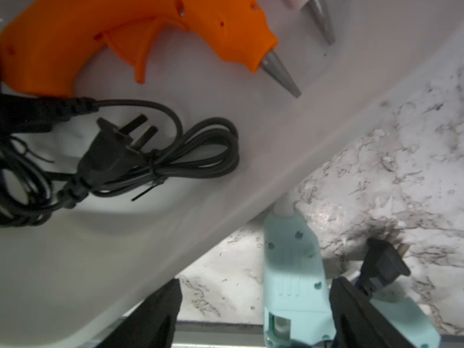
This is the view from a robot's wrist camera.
Input: does the tool need to go right to center on the orange glue gun at pixel (68, 24)
(yes/no)
Output: No.
Input: i need the depth for the orange glue gun at pixel (68, 24)
Output: ~8.9 cm.
